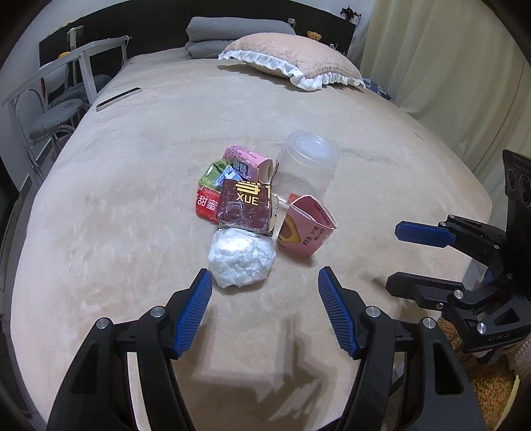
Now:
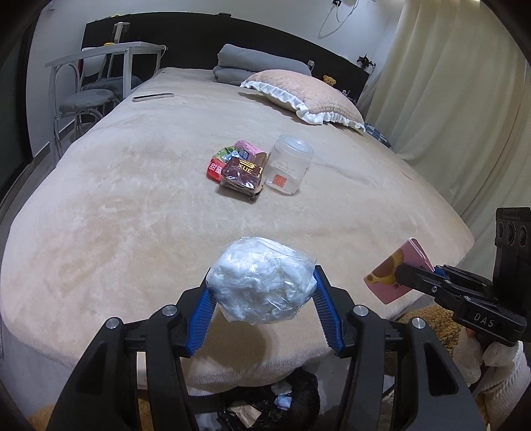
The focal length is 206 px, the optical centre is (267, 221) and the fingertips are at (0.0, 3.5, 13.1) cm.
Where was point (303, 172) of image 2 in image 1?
[327, 183]
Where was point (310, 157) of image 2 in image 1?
[335, 164]
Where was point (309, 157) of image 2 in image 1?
[333, 166]
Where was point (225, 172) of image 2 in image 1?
[222, 215]
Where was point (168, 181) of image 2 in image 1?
[148, 238]
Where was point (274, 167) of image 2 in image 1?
[285, 173]
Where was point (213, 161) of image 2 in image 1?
[201, 192]
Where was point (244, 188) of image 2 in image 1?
[253, 231]
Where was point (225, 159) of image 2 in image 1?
[218, 186]
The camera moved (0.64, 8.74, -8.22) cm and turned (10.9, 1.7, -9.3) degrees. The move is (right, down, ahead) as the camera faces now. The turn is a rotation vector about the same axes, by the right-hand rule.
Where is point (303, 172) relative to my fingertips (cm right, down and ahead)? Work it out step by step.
In image 1: (327, 183)
Lens distortion: small
With the camera's turn undone = (327, 183) rotated by (-10.9, -1.7, 9.3) degrees = (322, 232)
Shift in y = 232 - 172 = 60 px
Pixels from centre = 232 - 221 = 11 px
Depth = (focal length × move down - pixels from centre × move ahead) / shift = (206 × 8.74 - 11 × (-8.22)) / 60 = (1800.44 - (-90.42)) / 60 = 1890.86 / 60 = 31.5 cm
Right of the camera ≈ 5.8 cm
Down from the camera ≈ -7.8 cm
Offset = (right, down, depth) - fingertips = (5.8, -7.8, 31.5) - (0.0, 3.5, 13.1) = (5.8, -11.3, 18.4) cm
Is that point where the fingertips would close? no
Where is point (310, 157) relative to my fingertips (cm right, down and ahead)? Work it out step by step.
In image 1: (335, 164)
Lens distortion: small
With the camera's turn undone = (335, 164) rotated by (-10.9, -1.7, 9.3) degrees = (331, 215)
Shift in y = 215 - 157 = 58 px
Pixels from centre = 215 - 221 = -6 px
Depth = (focal length × move down - pixels from centre × move ahead) / shift = (206 × 8.74 - (-6) × (-8.22)) / 58 = (1800.44 - 49.32) / 58 = 1751.12 / 58 = 30.2 cm
Right of the camera ≈ 6.8 cm
Down from the camera ≈ -10.0 cm
Offset = (right, down, depth) - fingertips = (6.8, -10.0, 30.2) - (0.0, 3.5, 13.1) = (6.8, -13.5, 17.1) cm
Is that point where the fingertips would close? no
